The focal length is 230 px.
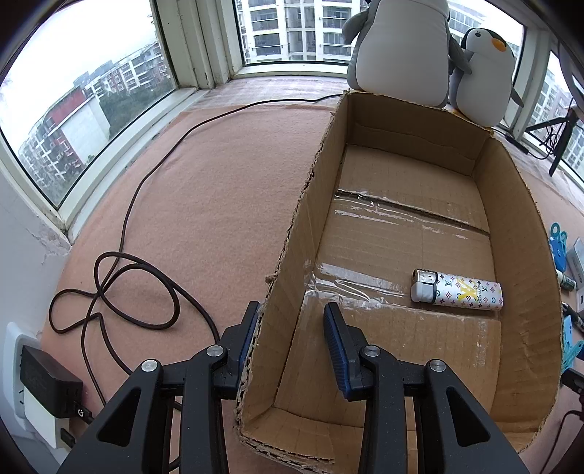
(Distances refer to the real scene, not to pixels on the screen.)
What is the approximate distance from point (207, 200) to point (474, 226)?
0.245 m

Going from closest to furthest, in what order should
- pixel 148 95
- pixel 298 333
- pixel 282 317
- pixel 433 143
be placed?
pixel 282 317 → pixel 298 333 → pixel 433 143 → pixel 148 95

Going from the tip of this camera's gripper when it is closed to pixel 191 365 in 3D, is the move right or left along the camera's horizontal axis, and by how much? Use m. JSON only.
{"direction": "left", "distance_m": 0.037}

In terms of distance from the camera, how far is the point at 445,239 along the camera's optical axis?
150mm

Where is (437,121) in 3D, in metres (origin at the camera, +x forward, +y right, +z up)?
(0.160, 0.141, 0.124)

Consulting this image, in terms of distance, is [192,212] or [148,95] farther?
[148,95]

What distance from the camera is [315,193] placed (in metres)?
0.121

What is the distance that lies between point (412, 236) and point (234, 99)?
0.362m

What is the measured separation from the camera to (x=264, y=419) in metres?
0.078

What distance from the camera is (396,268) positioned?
0.143 m

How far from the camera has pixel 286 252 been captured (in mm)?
88

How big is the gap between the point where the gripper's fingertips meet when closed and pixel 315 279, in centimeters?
2.4

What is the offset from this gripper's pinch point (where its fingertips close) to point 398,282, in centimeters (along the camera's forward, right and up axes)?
(0.7, 7.0, 1.2)

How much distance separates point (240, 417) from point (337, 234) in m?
0.131

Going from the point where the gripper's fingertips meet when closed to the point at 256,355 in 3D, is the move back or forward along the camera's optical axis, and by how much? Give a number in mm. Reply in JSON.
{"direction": "back", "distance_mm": 59}

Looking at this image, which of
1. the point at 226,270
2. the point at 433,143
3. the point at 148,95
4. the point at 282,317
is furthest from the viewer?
the point at 148,95

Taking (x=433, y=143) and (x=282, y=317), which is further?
(x=433, y=143)

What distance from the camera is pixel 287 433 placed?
0.234 ft

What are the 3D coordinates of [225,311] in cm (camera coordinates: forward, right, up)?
(14.0, -4.5, -4.2)

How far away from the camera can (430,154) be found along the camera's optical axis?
0.619 ft

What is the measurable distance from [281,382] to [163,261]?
13.0 cm

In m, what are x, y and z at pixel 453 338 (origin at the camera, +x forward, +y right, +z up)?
(0.113, 0.107, -0.060)

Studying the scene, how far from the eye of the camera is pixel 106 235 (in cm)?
18.2

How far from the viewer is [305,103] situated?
0.287 meters

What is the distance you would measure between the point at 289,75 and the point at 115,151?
14.52 inches

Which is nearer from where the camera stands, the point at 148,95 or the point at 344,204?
the point at 344,204

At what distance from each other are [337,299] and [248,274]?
0.205 ft
